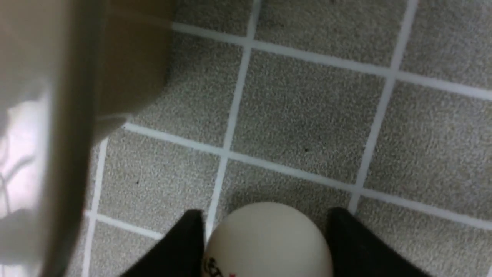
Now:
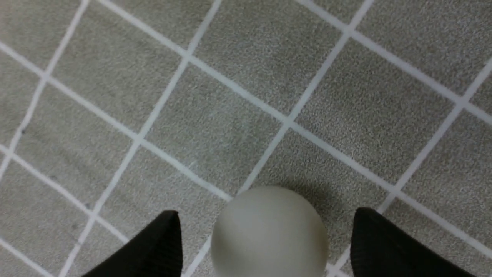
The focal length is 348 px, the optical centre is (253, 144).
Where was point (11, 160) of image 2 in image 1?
out of view
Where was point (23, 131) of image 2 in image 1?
out of view
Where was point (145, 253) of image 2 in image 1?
on the gripper
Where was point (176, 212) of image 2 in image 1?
on the gripper
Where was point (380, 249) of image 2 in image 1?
on the gripper
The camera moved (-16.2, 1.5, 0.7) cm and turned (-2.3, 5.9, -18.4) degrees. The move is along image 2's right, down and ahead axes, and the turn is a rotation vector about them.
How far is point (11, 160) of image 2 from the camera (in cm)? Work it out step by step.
Same point in image 1: out of view, so can't triangulate
Depth: about 16.8 cm
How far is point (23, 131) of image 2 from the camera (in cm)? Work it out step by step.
Same point in image 1: out of view, so can't triangulate
Depth: about 16.6 cm
